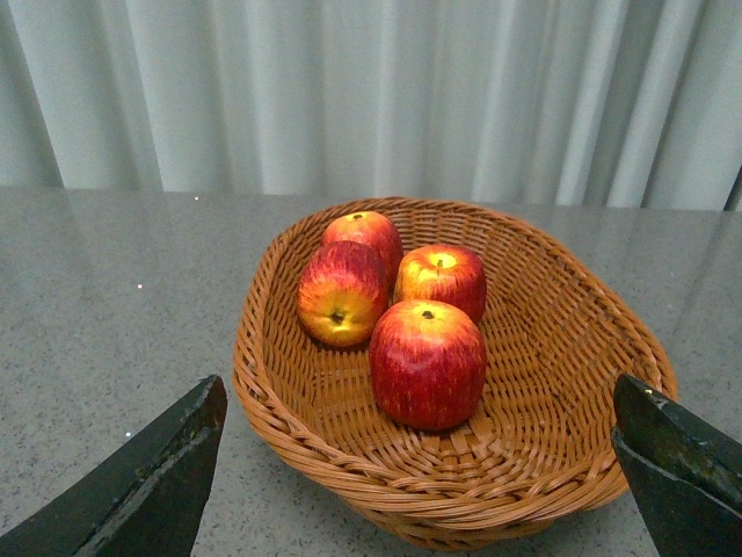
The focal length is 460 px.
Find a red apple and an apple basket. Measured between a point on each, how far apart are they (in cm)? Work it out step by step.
Red apple: at (426, 348), depth ≈ 24.6 cm
Apple basket: at (531, 461), depth ≈ 24.8 cm
Gap in the image plane ≈ 8.4 cm
Depth gap = 24.8 - 24.6 = 0.2 cm
Straight-line distance = √(gap in the image plane² + depth gap²) = √(8.4² + 0.2²) = 8.4 cm
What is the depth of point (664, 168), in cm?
64.6
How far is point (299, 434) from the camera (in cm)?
19.2
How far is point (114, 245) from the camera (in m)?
0.51
